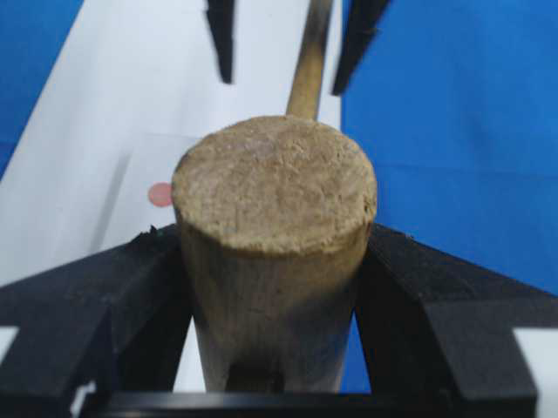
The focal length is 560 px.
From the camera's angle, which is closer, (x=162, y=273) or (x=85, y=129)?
(x=162, y=273)

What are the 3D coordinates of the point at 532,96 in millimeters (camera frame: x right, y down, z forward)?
(210, -92, 447)

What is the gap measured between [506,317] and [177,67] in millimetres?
394

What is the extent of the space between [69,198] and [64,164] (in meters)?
0.031

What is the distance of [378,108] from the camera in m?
0.434

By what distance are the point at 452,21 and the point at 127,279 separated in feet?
1.547

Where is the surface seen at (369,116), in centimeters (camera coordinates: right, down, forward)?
(7.5, -7.2, 42.8)

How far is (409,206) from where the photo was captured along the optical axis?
0.380 m

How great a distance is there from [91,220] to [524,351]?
0.313 meters

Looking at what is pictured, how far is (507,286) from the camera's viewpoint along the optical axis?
0.330 feet

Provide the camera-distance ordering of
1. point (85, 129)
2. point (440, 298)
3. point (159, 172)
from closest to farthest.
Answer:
point (440, 298) → point (159, 172) → point (85, 129)

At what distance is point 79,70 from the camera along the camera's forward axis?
442mm

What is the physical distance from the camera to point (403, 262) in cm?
11.3

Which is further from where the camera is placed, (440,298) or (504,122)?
(504,122)

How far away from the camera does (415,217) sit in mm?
375

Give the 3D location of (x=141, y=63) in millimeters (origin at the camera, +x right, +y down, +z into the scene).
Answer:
(-103, -118, 448)

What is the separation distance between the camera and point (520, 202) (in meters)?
0.386

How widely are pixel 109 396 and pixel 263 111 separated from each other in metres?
0.344

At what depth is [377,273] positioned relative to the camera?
117 millimetres

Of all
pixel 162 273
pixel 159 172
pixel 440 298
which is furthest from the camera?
pixel 159 172

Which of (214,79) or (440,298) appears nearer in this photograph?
(440,298)

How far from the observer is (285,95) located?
431 mm

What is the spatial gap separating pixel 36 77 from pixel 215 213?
40.4 centimetres
